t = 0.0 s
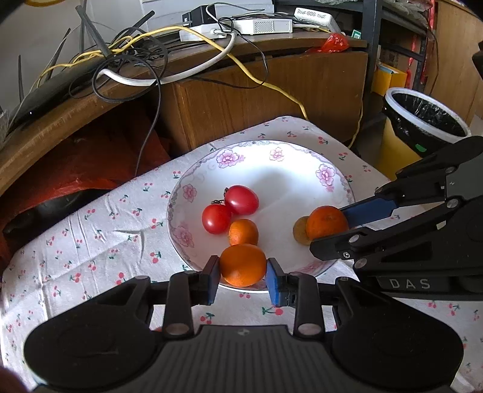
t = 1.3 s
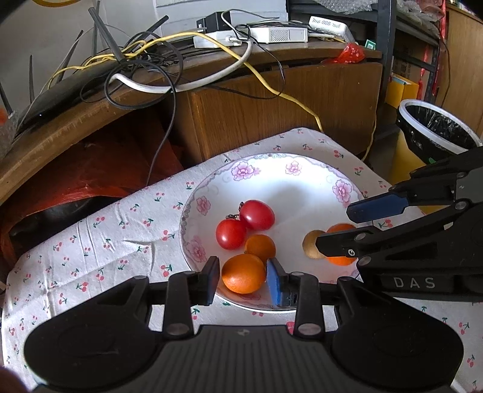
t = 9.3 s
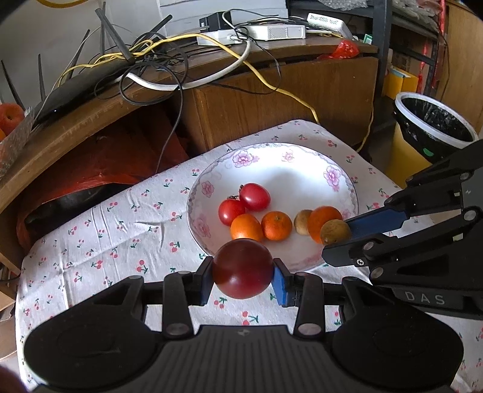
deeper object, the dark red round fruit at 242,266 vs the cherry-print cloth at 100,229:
the cherry-print cloth
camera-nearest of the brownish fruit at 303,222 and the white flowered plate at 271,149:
the brownish fruit
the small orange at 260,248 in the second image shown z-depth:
18.2 cm
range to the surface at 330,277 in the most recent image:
20.1 cm
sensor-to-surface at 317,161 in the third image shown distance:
26.4 cm
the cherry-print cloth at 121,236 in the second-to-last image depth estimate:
23.5 cm
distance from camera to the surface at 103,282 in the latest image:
21.8 cm
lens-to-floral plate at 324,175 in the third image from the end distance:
23.3 cm
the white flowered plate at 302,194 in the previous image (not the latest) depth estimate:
24.8 cm
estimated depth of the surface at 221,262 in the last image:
13.6 cm
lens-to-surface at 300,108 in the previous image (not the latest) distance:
32.7 cm
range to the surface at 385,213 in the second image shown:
14.4 cm
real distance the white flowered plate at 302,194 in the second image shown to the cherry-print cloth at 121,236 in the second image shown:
21.6 cm
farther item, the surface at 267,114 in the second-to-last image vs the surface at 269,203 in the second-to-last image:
the surface at 267,114 in the second-to-last image
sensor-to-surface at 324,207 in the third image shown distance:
19.6 cm
